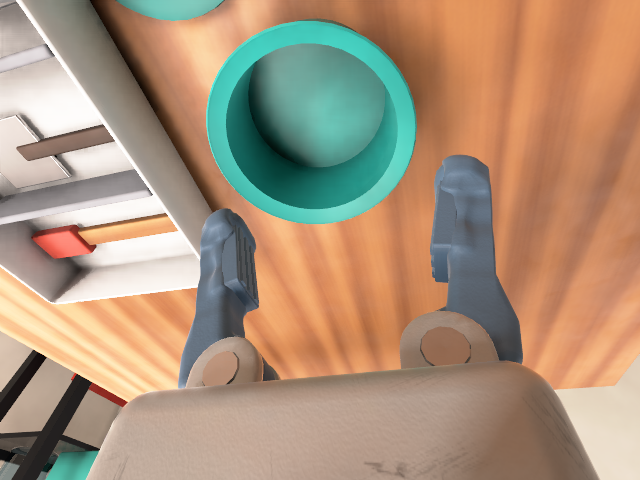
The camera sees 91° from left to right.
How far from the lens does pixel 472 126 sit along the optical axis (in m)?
0.219

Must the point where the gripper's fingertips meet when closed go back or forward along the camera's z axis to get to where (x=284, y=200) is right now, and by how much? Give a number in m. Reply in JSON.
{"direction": "forward", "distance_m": 0.083}

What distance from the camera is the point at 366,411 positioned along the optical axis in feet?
0.143

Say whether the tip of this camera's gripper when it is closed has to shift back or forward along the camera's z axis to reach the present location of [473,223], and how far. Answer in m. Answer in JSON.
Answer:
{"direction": "back", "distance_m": 0.036}

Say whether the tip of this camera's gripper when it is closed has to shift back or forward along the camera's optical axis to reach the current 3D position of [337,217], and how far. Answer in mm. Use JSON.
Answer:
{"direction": "forward", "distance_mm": 82}

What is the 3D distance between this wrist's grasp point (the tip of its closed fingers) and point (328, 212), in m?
0.083

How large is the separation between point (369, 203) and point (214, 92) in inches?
4.15

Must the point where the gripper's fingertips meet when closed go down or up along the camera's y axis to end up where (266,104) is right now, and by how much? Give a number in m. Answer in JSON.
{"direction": "up", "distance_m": 0.079}

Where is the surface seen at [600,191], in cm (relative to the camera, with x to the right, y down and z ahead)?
(22.5, -3.9, 25.0)

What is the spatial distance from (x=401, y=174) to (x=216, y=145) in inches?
4.15

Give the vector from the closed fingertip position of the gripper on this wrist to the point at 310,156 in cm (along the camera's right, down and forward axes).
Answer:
(-1.3, -5.0, 11.5)

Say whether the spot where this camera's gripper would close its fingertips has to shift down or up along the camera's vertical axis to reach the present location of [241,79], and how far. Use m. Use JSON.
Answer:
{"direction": "up", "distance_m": 0.072}

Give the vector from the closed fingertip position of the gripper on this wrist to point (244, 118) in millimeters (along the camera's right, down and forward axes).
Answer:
(-56, -66, 82)

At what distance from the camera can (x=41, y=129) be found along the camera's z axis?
9.07 inches

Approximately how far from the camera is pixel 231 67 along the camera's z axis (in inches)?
5.76

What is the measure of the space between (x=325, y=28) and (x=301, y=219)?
10.7 cm

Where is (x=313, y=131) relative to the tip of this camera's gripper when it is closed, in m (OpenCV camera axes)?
(-0.011, -0.064, 0.101)

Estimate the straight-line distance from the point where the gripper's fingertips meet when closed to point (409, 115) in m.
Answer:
0.072

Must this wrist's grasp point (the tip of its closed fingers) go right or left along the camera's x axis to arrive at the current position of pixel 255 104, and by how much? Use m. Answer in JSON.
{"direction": "left", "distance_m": 0.050}

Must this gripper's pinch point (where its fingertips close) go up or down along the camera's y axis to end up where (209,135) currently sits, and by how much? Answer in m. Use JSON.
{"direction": "up", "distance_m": 0.043}
